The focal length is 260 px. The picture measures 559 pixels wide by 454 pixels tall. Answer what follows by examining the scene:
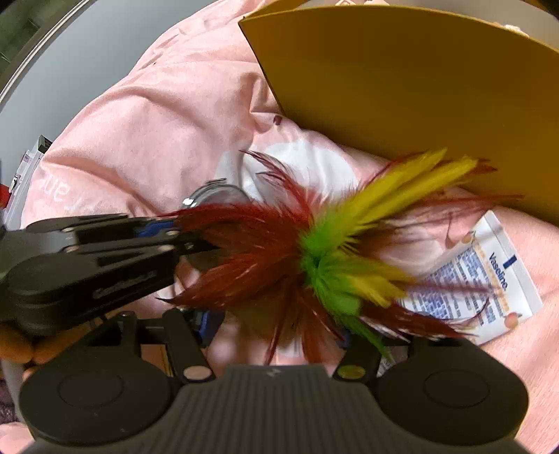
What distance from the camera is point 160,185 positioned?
195 millimetres

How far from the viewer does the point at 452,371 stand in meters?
0.048

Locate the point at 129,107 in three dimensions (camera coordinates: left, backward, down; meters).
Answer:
(0.127, -0.182, -0.111)

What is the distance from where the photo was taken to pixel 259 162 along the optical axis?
7.71 inches

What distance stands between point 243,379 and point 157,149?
0.635ft

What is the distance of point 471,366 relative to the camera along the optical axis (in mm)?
48

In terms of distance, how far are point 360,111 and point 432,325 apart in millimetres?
158

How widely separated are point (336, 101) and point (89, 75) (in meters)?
1.286

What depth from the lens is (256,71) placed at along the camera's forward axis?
0.642 feet

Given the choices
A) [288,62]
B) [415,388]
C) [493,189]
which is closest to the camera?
[415,388]

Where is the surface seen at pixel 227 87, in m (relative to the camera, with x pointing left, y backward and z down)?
(0.039, -0.188, -0.121)

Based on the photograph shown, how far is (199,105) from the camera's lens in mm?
190

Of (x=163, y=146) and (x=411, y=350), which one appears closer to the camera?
(x=411, y=350)

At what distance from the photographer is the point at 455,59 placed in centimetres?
8.8

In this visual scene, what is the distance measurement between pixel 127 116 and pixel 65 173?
0.238 ft

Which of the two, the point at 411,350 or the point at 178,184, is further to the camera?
the point at 178,184

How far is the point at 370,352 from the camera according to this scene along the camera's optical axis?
2.57 inches

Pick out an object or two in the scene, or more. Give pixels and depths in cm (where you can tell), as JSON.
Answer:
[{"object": "yellow box", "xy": [419, 87], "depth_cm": 12.1}, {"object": "round case", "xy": [217, 196]}, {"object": "feather toy", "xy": [325, 251]}, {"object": "white Vaseline tube", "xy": [489, 279]}]
